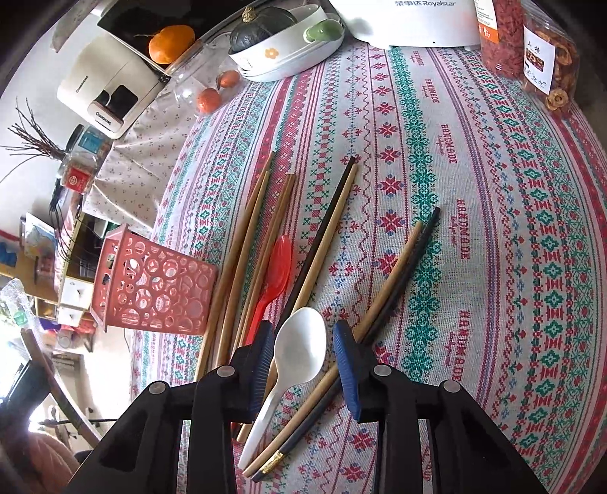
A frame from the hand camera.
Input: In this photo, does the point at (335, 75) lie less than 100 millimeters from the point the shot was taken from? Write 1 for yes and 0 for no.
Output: 0
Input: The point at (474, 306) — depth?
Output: Maybe 105 millimeters.
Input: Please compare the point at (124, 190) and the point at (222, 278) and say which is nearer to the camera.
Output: It looks like the point at (222, 278) is nearer.
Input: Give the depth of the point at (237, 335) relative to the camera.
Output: Approximately 171 millimeters.
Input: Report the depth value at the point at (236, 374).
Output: The point at (236, 374) sits about 77 millimeters away.
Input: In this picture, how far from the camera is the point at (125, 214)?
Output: Around 578 millimeters.
